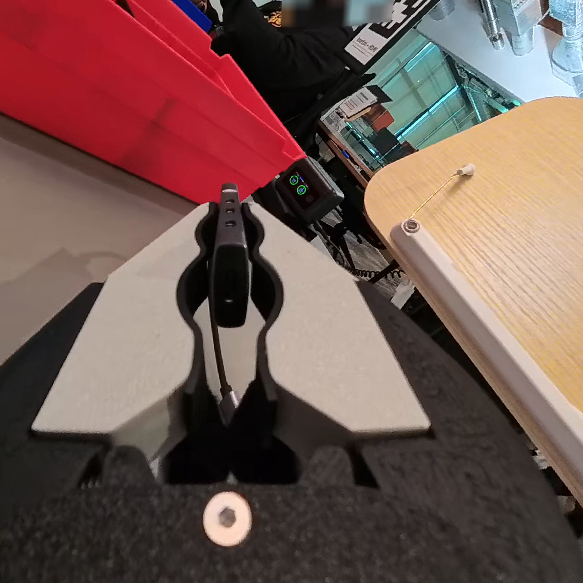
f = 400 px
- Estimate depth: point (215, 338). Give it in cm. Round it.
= 25
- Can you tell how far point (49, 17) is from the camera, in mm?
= 182
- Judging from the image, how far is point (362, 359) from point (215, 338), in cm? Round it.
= 19
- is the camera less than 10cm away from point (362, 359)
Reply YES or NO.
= YES.
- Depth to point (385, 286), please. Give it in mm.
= 3617
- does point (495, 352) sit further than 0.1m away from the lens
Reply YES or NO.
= YES.
